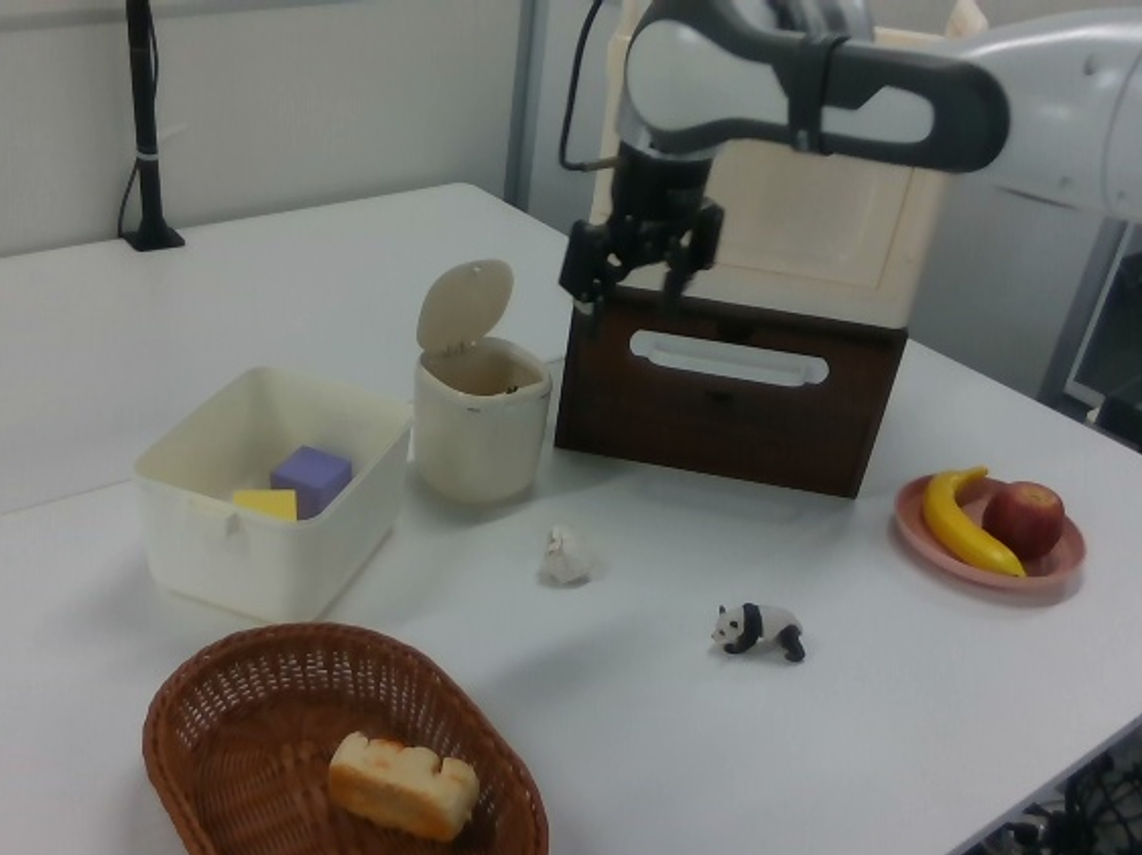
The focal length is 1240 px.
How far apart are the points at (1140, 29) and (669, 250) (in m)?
0.429
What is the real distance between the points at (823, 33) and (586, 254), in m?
0.252
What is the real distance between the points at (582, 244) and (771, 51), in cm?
27.6
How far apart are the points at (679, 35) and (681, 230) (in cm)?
27.0
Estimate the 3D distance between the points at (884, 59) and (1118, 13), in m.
0.119
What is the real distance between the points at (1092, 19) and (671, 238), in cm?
39.2
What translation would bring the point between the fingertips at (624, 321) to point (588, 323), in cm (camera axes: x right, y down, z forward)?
-3.4, 0.6, -3.4
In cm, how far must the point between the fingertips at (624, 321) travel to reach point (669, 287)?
4.9
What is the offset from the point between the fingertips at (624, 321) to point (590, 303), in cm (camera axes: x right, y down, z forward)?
-3.4, -0.9, -4.9
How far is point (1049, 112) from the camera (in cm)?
65.1
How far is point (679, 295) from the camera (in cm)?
106.9
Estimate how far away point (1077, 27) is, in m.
0.654
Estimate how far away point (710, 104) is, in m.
0.761
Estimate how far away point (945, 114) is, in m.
0.668
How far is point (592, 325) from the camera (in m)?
1.035
